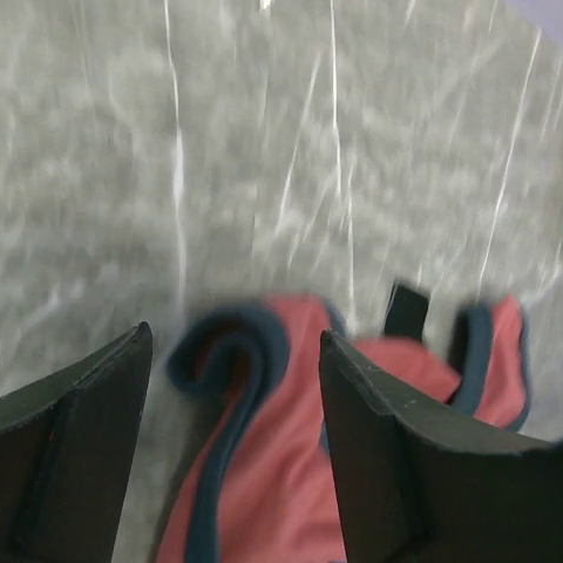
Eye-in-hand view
The axial distance from the jaws to the curled strap at (231, 364) is 0.014 m.
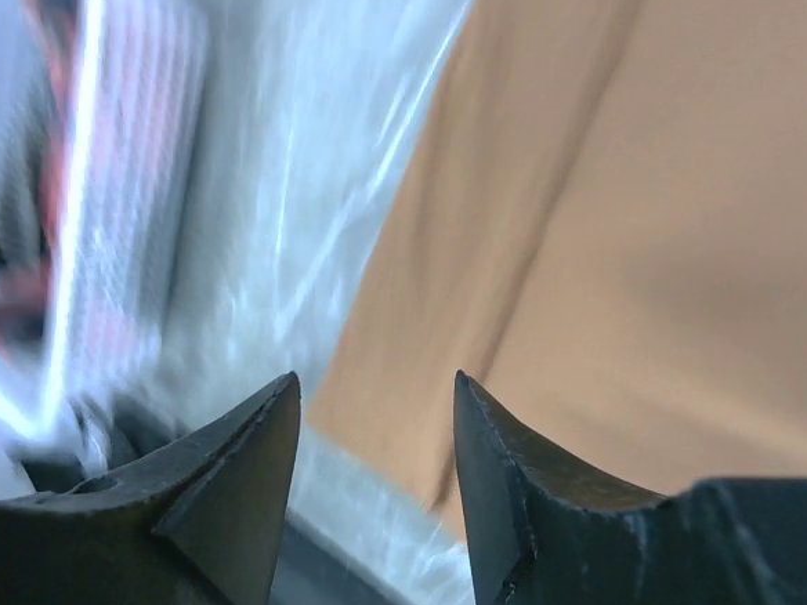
The axial distance from the jaws to the basket at (134, 144) is 0.226 m.
